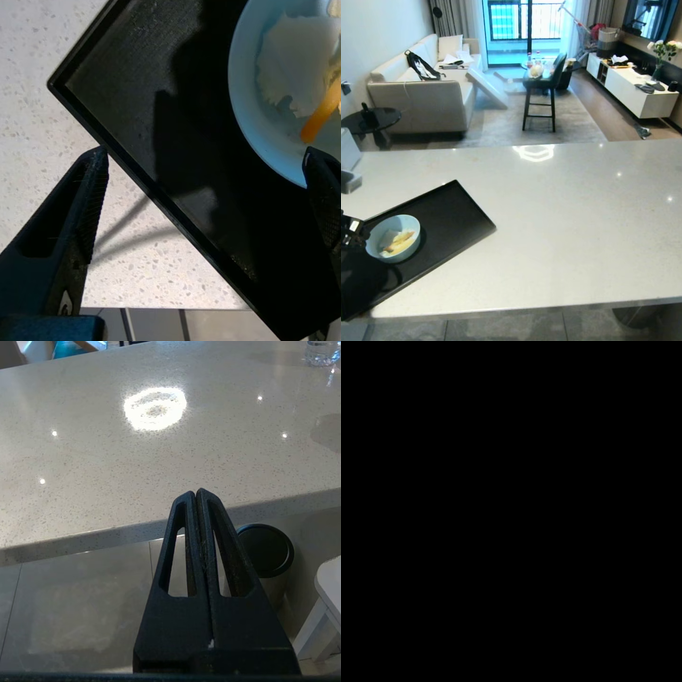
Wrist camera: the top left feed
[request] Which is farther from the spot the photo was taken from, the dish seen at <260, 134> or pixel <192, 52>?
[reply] pixel <192, 52>
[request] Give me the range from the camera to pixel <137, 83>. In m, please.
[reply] 0.231 metres
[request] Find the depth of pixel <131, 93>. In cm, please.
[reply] 23.4 centimetres
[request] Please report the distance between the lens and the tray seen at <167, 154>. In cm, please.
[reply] 23.4 centimetres
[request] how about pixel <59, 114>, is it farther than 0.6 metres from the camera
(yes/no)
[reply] no
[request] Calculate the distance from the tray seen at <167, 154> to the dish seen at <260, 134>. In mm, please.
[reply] 76 millimetres
